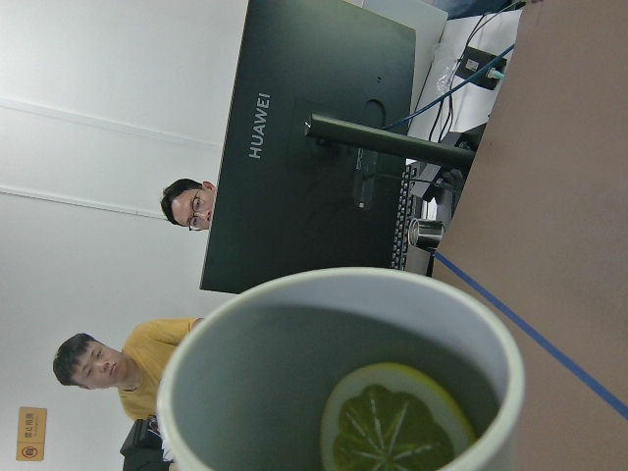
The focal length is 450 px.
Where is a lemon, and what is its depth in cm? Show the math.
Location: (391, 419)
Opposite edges: (323, 417), (464, 417)
Span in pixels = 464 - 323 = 141 px
Real span ~ 4.5 cm
Depth = focal length * real span / span in pixels = 450 * 4.5 / 141 = 14.4 cm
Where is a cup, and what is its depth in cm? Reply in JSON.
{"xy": [249, 380], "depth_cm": 14.6}
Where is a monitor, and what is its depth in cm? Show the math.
Location: (306, 203)
Opposite edges: (226, 137), (405, 164)
Span in pixels = sqrt((405 - 226)**2 + (164 - 137)**2) = 181 px
Real span ~ 31.9 cm
Depth = focal length * real span / span in pixels = 450 * 31.9 / 181 = 79.3 cm
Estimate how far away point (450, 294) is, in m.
0.128
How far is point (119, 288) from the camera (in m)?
2.476
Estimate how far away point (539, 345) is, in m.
0.498
